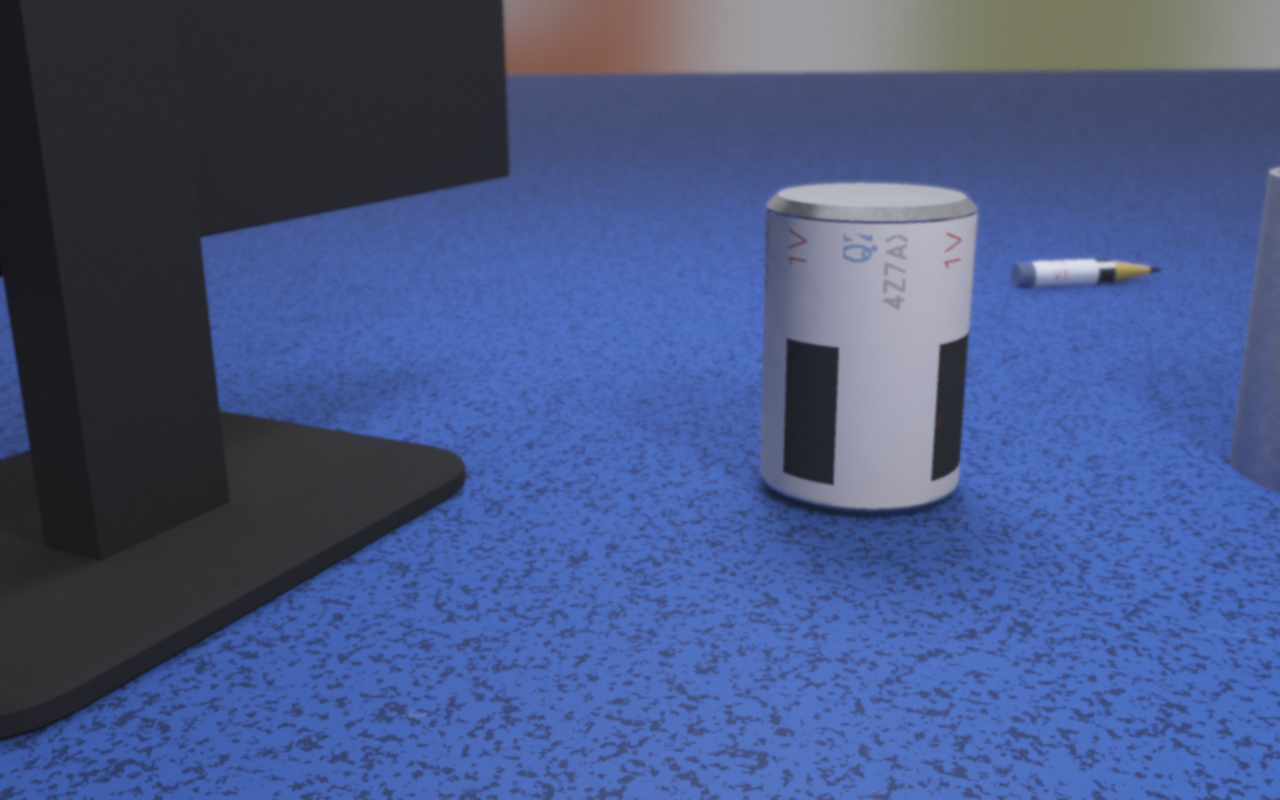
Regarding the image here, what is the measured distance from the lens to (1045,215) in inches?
44.68

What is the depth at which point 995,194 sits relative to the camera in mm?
1279

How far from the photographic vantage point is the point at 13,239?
363 mm

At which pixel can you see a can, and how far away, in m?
(865, 345), 0.418 m

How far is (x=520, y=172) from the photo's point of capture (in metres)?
1.512

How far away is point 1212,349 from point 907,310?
33.0 centimetres

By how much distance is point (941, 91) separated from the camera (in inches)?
130.62

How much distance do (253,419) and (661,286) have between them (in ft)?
1.215

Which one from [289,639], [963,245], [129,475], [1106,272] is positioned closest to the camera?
[289,639]

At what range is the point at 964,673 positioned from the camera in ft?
1.092

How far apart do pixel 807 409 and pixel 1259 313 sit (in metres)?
0.180

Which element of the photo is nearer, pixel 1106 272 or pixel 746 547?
pixel 746 547

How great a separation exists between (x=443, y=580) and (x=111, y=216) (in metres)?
0.150

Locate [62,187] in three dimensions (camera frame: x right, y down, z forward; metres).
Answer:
(-0.166, -0.061, 0.355)

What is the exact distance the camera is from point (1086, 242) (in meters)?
0.992

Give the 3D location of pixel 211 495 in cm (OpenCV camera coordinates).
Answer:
(-14.7, 3.3, 42.3)

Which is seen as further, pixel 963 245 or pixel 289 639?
pixel 963 245

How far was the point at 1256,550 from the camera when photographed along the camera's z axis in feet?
1.342
